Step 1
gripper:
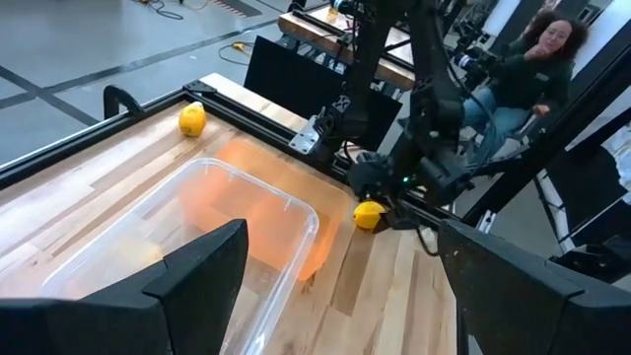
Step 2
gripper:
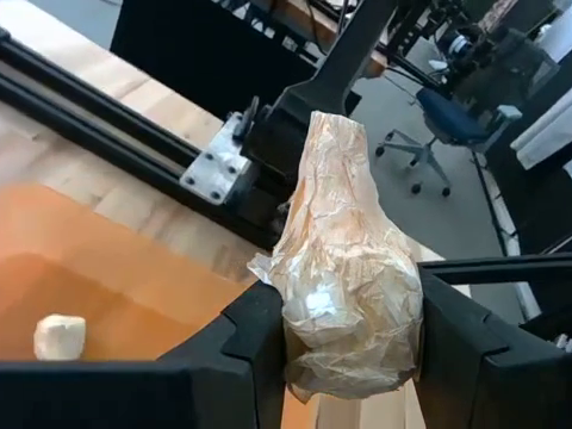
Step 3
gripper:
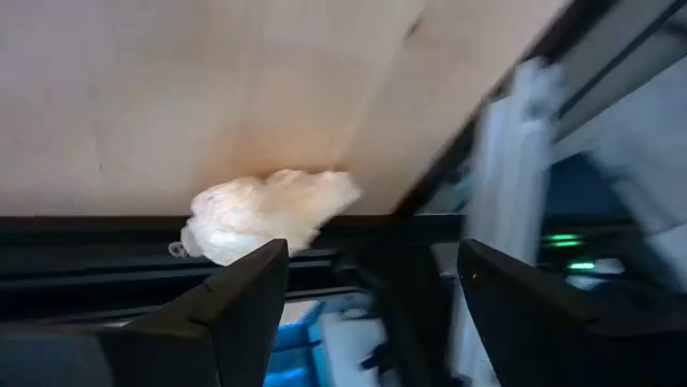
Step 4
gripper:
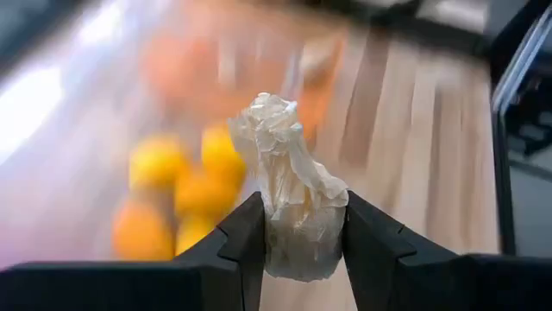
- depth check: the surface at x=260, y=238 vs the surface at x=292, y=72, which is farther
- The surface at x=292, y=72
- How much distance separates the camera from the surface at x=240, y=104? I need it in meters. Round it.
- Approximately 0.4 m
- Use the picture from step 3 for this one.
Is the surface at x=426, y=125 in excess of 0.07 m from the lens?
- Yes
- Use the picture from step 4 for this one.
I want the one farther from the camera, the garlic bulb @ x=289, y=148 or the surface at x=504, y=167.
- The surface at x=504, y=167
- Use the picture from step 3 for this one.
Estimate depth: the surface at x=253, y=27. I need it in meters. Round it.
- Approximately 0.1 m
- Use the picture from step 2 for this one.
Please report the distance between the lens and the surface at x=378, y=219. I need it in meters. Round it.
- Approximately 0.1 m
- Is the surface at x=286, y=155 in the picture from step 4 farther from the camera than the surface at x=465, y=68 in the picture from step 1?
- No
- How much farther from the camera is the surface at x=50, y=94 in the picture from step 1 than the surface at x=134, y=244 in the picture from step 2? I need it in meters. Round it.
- 1.5 m
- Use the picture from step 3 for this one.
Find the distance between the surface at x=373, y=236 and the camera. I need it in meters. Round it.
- Approximately 0.2 m
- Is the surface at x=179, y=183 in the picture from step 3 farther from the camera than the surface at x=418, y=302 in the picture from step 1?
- No
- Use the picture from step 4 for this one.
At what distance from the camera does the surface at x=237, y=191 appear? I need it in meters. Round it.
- Approximately 0.3 m
